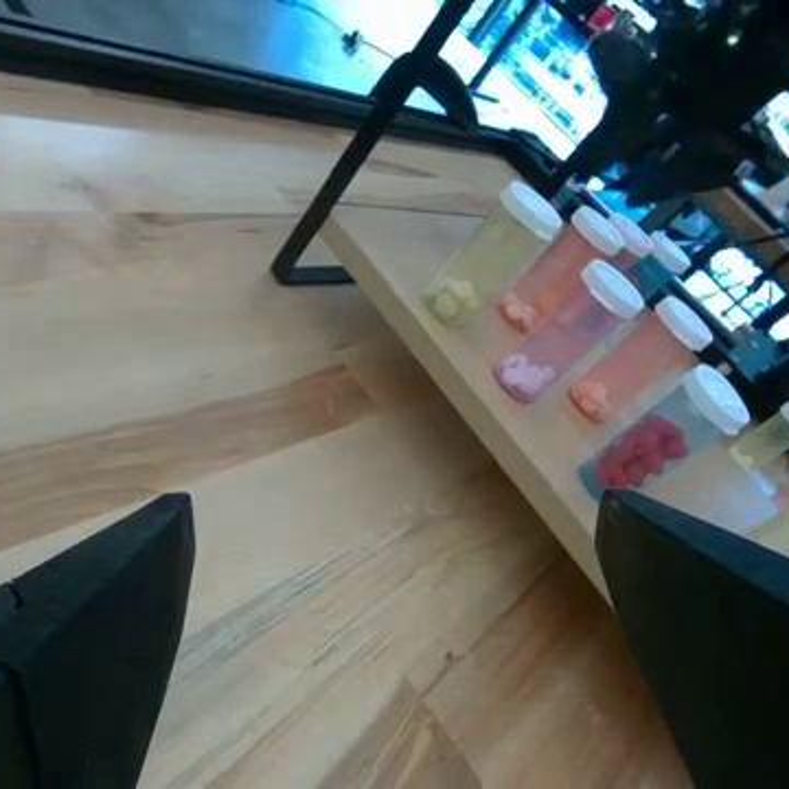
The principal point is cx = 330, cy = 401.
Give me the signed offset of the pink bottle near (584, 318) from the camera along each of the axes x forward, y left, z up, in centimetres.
(27.6, -9.9, 3.2)
